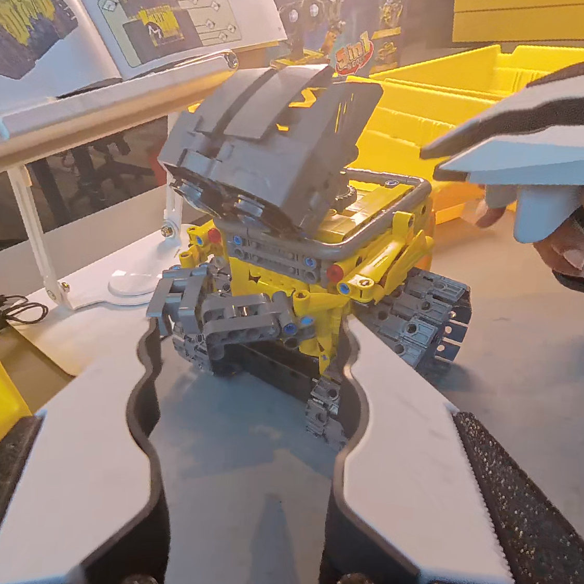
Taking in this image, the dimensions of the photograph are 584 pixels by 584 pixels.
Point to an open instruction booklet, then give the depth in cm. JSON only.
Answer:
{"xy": [2, 0], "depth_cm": 24.8}

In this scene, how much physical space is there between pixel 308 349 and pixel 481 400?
122 millimetres

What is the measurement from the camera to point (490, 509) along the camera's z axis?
0.227 ft

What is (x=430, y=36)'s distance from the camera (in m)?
1.04

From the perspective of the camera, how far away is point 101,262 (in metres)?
0.44

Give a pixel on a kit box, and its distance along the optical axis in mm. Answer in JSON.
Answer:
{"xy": [342, 5], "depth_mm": 654}

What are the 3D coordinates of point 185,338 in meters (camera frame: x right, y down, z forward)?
(-0.073, 0.034, 0.275)

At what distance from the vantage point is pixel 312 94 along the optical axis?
19.1 centimetres

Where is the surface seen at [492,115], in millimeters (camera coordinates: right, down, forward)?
(95, -80, 229)

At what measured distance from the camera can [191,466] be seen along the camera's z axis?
227mm

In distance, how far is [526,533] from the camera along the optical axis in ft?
0.21

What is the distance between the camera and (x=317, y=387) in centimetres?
21.7

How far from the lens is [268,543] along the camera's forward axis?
18.6 cm
